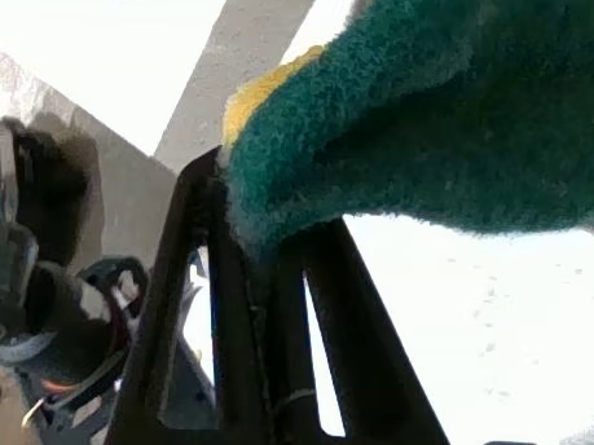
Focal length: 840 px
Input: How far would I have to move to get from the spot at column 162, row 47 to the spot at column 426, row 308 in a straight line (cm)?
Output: About 31.7 centimetres
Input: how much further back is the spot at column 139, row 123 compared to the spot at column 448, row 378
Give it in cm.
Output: About 22.5 centimetres
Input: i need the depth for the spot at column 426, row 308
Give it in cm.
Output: About 45.0 centimetres
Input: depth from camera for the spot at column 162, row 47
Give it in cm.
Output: About 64.5 centimetres
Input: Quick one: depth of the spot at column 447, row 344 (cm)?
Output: About 44.0 centimetres
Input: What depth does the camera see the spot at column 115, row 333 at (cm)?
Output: About 65.8 centimetres
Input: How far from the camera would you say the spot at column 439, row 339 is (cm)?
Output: About 44.4 centimetres
